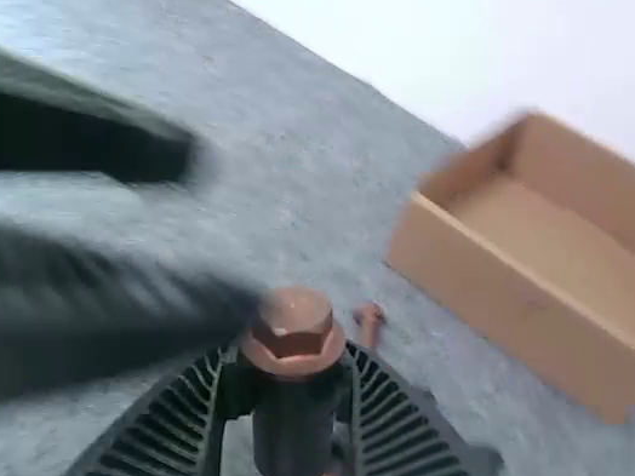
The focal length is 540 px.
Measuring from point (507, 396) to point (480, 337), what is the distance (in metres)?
0.044

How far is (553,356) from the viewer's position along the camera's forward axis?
34.1 centimetres

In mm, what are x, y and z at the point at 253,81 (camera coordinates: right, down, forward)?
(-61, -150, 530)

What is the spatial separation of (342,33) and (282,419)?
517mm

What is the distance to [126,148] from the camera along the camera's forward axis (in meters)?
0.109

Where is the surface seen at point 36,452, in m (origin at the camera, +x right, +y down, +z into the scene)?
(-0.141, 0.108, 0.276)

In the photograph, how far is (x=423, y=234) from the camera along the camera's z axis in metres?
0.365

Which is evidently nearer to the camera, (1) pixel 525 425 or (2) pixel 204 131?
(1) pixel 525 425

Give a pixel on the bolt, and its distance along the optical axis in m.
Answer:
(292, 328), 0.106 m

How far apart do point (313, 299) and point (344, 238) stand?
0.990 ft

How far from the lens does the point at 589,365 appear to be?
326 millimetres

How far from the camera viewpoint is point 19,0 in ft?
1.797

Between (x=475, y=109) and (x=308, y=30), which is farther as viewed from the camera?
(x=308, y=30)

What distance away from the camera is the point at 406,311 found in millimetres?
377

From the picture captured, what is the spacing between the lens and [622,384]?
1.039 ft

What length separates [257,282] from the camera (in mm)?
370

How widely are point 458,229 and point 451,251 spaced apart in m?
0.018
